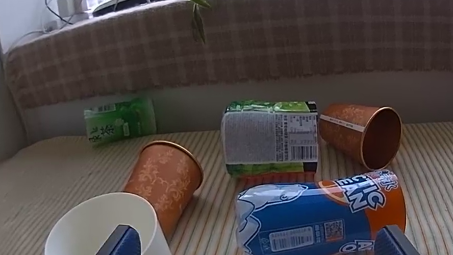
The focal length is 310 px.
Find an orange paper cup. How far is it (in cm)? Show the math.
Position in the image: (378, 140)
Edge pixels: (357, 161), (362, 105)
Apparent span = sqrt((362 - 357)^2 + (161 - 105)^2) = 56 px
Actual span ≈ 6.2 cm
Distance from the camera = focal length * actual span / apparent span = 310 * 6.2 / 56 = 34.3 cm
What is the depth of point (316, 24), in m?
0.420
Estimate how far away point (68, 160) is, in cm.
43.0
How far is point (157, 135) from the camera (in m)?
0.475
